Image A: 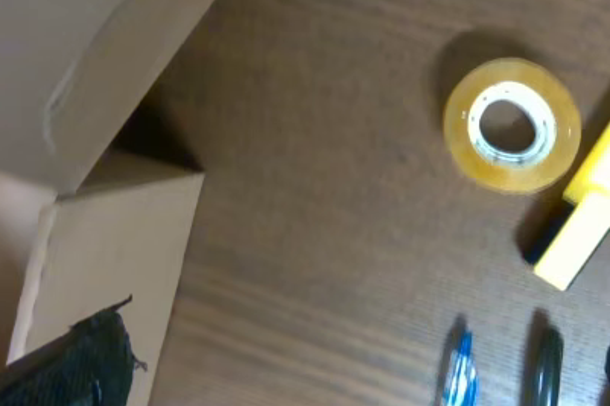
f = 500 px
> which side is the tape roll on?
Right
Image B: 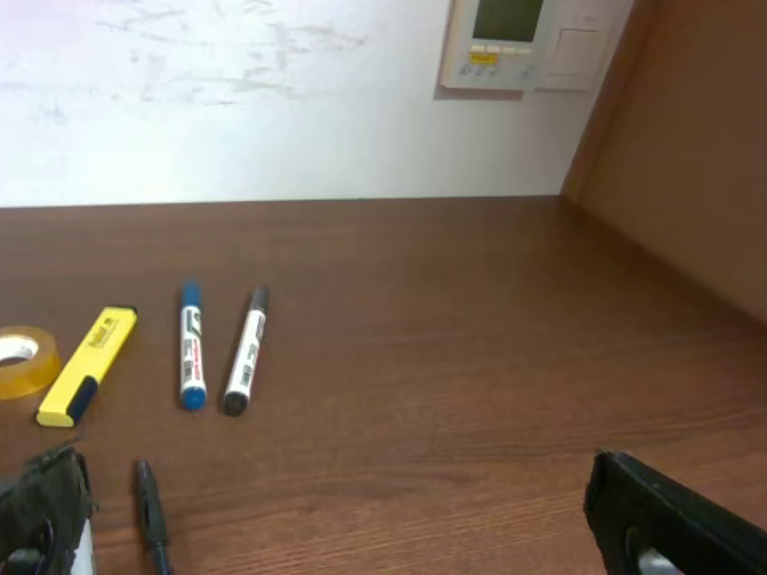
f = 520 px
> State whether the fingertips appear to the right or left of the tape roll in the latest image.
Right
